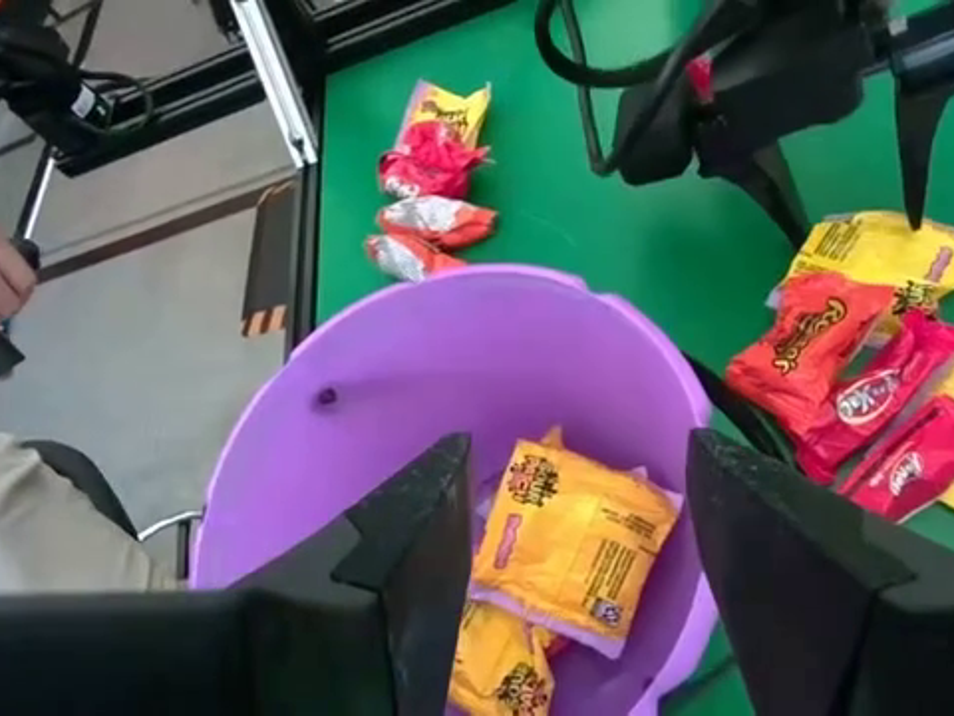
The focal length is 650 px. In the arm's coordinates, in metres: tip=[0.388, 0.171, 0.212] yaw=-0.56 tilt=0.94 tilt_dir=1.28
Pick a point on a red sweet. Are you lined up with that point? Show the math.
Red sweet: pixel (945, 440)
Going straight down, the gripper lands at: (704, 628)
Gap right in the picture ≈ 0.106 m
Gap up in the picture ≈ 0.062 m
Picture right, in the arm's axes = (cos(yaw), sin(yaw)) = (cos(-0.56), sin(-0.56)) = (0.847, -0.531)
Picture up, in the arm's axes = (-sin(yaw), cos(yaw)) = (0.531, 0.847)
Move = gap right · picture right + gap up · picture up = 0.106 · (0.847, -0.531) + 0.062 · (0.531, 0.847) = (0.123, -0.004) m
Goal = tip + move = (0.388, 0.171) + (0.123, -0.004) = (0.511, 0.167) m
Distance to move = √(0.123² + (-0.004)²) = 0.123 m
Lined up (within 0.02 m)? 0.123 ≥ 0.02, so no
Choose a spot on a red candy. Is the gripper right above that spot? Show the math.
Red candy: pixel (865, 400)
Going straight down, the gripper lands at: (704, 628)
Gap right in the picture ≈ 0.084 m
Gap up in the picture ≈ 0.087 m
Picture right, in the arm's axes = (cos(yaw), sin(yaw)) = (cos(-0.56), sin(-0.56)) = (0.847, -0.531)
Picture up, in the arm's axes = (-sin(yaw), cos(yaw)) = (0.531, 0.847)
Move = gap right · picture right + gap up · picture up = 0.084 · (0.847, -0.531) + 0.087 · (0.531, 0.847) = (0.117, 0.029) m
Goal = tip + move = (0.388, 0.171) + (0.117, 0.029) = (0.505, 0.200) m
Distance to move = √(0.117² + 0.029²) = 0.121 m
Lined up (within 0.02 m)? 0.121 ≥ 0.02, so no
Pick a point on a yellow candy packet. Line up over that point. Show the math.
Yellow candy packet: pixel (865, 245)
Going straight down, the gripper lands at: (704, 628)
Gap right in the picture ≈ 0.104 m
Gap up in the picture ≈ 0.170 m
Picture right, in the arm's axes = (cos(yaw), sin(yaw)) = (cos(-0.56), sin(-0.56)) = (0.847, -0.531)
Picture up, in the arm's axes = (-sin(yaw), cos(yaw)) = (0.531, 0.847)
Move = gap right · picture right + gap up · picture up = 0.104 · (0.847, -0.531) + 0.170 · (0.531, 0.847) = (0.178, 0.089) m
Goal = tip + move = (0.388, 0.171) + (0.178, 0.089) = (0.566, 0.260) m
Distance to move = √(0.178² + 0.089²) = 0.199 m
Lined up already (within 0.02 m)? 0.199 ≥ 0.02, so no
